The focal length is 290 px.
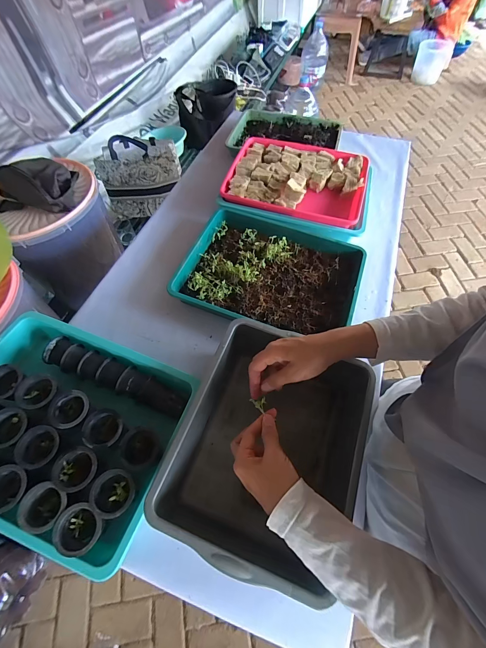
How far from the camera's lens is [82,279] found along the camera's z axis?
3.154 feet

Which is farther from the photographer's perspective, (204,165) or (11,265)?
(204,165)

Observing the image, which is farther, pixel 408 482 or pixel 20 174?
pixel 20 174

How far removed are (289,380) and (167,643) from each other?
1.153 metres

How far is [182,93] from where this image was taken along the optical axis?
152.0cm

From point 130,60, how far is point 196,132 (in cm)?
49.4

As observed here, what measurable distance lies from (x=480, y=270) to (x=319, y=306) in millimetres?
1575

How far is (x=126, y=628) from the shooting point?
36.95 inches

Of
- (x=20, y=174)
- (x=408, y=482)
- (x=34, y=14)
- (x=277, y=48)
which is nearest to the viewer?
(x=408, y=482)

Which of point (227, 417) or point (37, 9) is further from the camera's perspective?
point (37, 9)

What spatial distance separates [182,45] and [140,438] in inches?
96.99

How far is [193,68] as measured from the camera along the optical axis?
1.894 metres

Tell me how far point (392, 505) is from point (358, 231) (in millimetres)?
509

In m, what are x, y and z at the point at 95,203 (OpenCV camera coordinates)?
(-0.412, -0.338, 0.799)

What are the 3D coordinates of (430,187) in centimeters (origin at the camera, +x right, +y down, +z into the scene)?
(129.0, -94.3, 196.7)

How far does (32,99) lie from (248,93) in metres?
1.263

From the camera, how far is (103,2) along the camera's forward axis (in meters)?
1.307

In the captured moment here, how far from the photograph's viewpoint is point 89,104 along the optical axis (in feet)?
4.431

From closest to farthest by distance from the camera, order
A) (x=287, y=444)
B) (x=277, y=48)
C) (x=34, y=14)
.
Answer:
(x=287, y=444)
(x=34, y=14)
(x=277, y=48)

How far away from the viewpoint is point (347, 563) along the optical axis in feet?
0.865

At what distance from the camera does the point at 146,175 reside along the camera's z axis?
1104mm

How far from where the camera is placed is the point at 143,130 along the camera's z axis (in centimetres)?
160.3

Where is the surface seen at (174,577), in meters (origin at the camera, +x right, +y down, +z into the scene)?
(-0.091, 0.338, 0.381)
